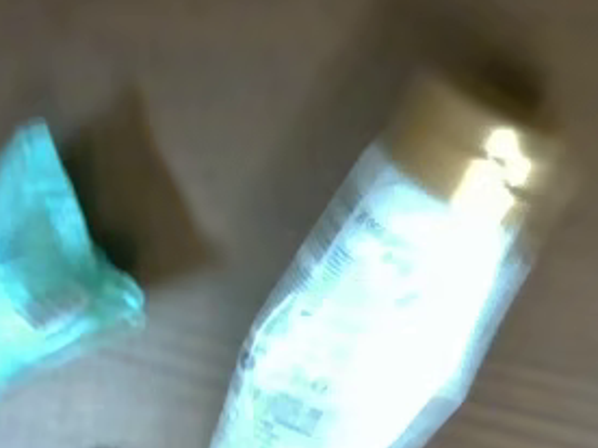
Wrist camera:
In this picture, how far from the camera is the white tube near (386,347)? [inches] 8.2 in
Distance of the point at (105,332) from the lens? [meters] 0.312 m
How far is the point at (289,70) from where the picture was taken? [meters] 0.247 m
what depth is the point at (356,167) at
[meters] 0.245 m
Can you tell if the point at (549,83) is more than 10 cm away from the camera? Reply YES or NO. YES
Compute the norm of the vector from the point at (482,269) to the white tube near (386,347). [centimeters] 3.8 cm
